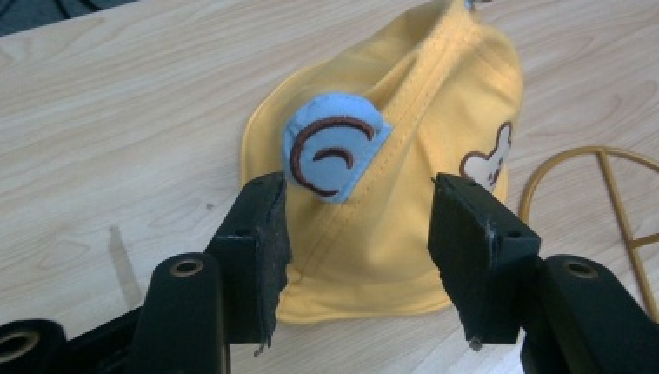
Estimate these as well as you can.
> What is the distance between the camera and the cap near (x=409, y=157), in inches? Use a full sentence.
In camera coordinates, the cap near (x=409, y=157) has a depth of 6.9 in.
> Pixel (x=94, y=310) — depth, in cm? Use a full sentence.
The distance from the camera to pixel (x=94, y=310) is 22.5 cm.
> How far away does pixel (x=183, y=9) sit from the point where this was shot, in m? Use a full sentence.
From where the picture was taken, pixel (x=183, y=9) is about 0.323 m away.
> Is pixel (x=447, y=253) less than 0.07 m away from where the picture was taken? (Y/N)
N
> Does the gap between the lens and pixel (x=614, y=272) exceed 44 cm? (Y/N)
N
